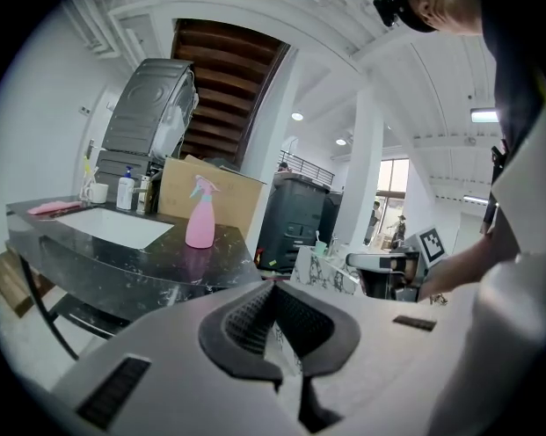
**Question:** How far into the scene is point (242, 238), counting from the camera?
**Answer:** approximately 21.5 in

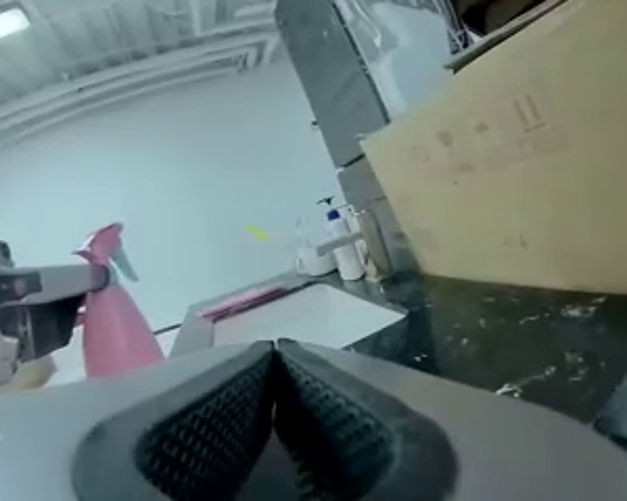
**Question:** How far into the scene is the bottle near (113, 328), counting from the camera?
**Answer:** approximately 10.5 in

